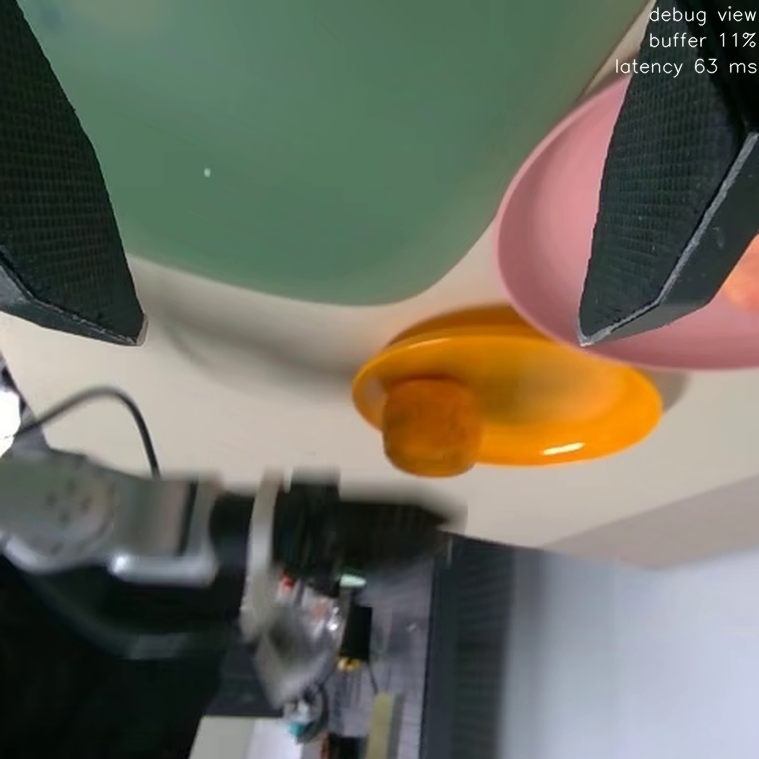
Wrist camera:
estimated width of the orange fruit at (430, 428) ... 6.3 cm
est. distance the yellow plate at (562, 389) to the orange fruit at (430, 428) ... 9.4 cm
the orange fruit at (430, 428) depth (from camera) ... 38.2 cm
